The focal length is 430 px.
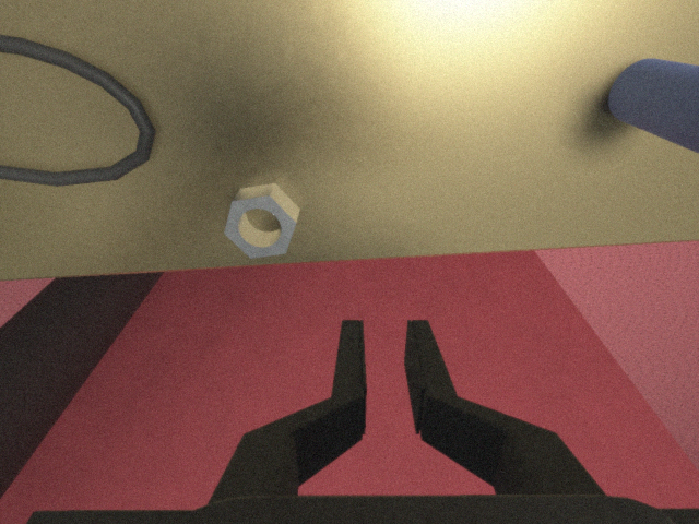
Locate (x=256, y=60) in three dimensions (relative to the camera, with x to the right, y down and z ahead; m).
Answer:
(-0.033, -0.071, 0.151)

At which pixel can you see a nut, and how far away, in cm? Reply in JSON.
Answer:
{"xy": [253, 236], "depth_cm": 17.9}

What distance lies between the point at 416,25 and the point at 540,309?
0.633 m

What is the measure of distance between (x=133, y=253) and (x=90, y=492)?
1.395 feet

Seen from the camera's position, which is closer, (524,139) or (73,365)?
(524,139)

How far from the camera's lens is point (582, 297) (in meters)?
1.084

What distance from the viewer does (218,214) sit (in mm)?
181

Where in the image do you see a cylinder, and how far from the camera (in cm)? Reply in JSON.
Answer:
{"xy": [660, 99], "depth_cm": 12.9}

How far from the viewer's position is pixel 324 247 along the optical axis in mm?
189

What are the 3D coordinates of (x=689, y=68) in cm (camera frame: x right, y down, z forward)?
(10.1, -5.8, 12.7)

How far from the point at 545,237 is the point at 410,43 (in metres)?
0.099

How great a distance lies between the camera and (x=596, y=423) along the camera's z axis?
501 mm

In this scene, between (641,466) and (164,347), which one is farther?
(164,347)

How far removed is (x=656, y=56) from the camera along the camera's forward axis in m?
0.149

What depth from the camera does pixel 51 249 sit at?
0.626 ft

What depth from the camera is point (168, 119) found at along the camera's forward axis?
6.37 inches

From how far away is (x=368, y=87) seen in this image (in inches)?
6.12

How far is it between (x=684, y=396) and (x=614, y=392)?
1002 millimetres

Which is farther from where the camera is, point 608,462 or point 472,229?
point 608,462
